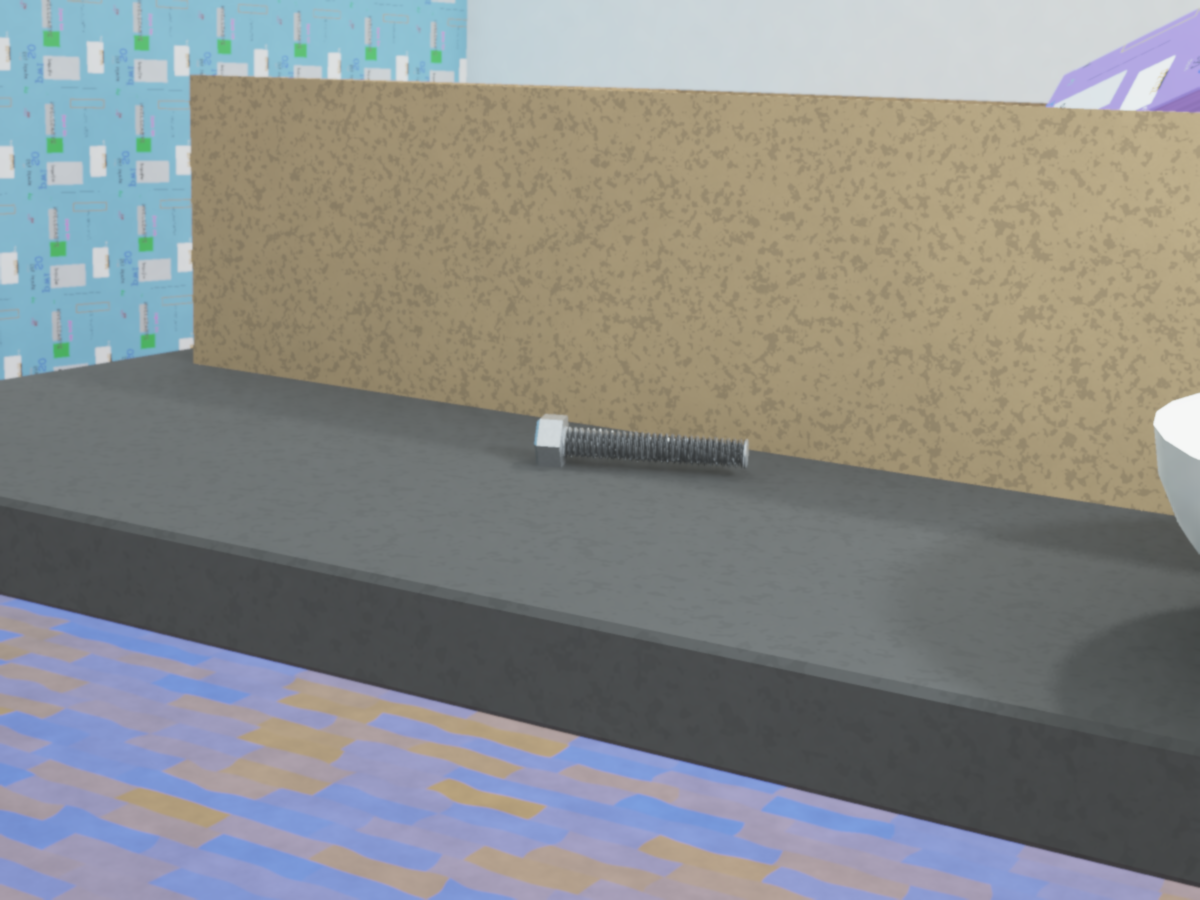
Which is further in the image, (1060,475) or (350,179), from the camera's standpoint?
(350,179)

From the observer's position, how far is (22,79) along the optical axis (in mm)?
3597

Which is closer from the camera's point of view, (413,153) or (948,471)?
(948,471)

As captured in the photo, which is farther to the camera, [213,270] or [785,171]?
[213,270]

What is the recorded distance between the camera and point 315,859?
1.976m

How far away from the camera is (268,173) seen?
69.0 cm

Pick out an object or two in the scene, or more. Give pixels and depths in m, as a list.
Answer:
- bolt [630, 446]: 0.553 m

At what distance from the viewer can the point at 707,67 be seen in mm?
4012

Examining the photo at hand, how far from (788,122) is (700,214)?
0.045 metres

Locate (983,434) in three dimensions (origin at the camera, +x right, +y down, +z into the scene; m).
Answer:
(0.123, -0.005, 0.550)

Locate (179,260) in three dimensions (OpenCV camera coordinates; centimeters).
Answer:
(-97.1, -43.7, 396.2)

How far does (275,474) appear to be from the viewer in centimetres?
53.4

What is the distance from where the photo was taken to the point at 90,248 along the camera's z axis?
3783 mm

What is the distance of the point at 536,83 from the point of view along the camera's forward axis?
4376 mm

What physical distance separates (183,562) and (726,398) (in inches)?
8.35

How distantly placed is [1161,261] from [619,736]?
23.2 cm

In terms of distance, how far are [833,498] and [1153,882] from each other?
5.398 ft

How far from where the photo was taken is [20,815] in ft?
6.771
